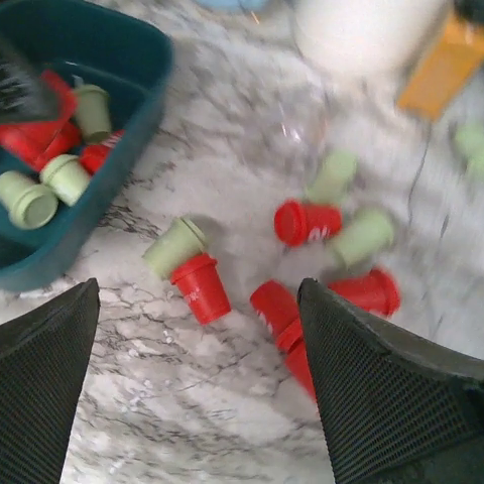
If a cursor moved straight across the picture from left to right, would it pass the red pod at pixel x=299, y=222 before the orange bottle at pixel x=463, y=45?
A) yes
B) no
A
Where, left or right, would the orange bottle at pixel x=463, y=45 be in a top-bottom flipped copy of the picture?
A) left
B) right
B
